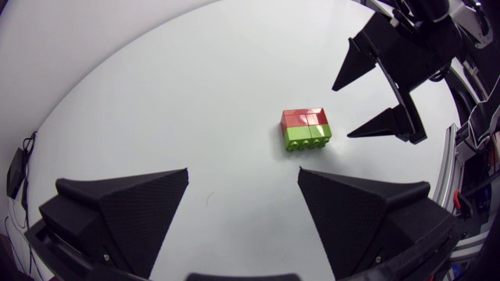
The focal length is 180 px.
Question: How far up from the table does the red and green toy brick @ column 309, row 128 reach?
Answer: ~3.1 cm.

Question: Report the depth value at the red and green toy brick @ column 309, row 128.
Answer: ~22.9 cm.

